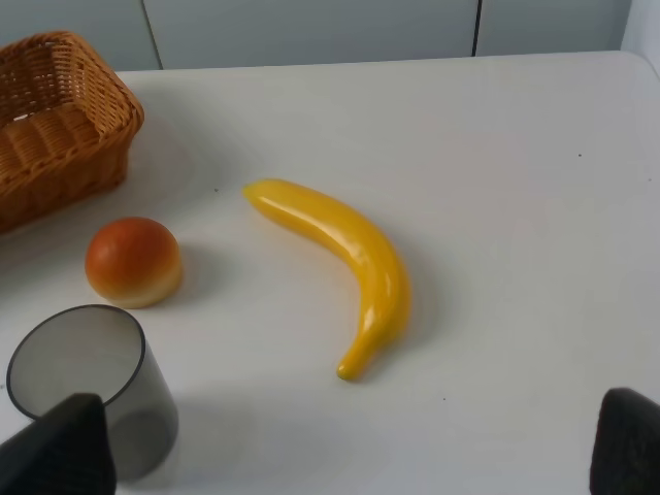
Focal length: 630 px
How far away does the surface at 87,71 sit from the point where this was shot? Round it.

22 inches

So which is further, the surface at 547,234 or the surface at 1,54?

The surface at 1,54

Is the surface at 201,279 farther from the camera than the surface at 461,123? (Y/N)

N

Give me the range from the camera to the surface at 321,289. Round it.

18 inches

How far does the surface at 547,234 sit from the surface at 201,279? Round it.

11 inches

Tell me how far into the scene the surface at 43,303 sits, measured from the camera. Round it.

18 inches

